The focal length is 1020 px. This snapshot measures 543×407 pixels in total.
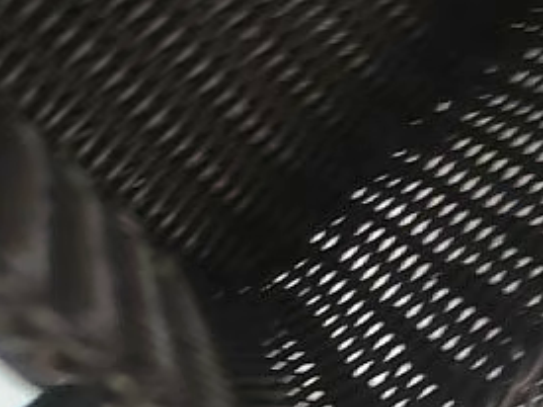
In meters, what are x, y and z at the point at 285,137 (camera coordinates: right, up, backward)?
(0.004, 0.020, -0.314)

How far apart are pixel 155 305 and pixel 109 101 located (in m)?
0.067

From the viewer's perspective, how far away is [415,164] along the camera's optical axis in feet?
1.087

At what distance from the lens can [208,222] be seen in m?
0.313

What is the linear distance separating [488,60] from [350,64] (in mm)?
53

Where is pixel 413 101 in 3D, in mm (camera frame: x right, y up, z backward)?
(46, 33, -327)

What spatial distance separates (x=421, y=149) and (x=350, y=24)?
4.9cm

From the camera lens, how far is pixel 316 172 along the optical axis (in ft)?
1.054

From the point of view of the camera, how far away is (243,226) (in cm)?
31.8

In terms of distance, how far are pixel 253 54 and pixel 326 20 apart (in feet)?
0.081

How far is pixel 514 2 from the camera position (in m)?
0.335

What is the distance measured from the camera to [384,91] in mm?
322

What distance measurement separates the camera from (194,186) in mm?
309

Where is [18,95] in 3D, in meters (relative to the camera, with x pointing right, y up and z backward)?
(-0.068, 0.029, -0.286)

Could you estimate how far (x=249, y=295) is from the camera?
12.64 inches

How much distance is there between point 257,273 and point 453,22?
102 millimetres

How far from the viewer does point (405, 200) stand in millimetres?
327
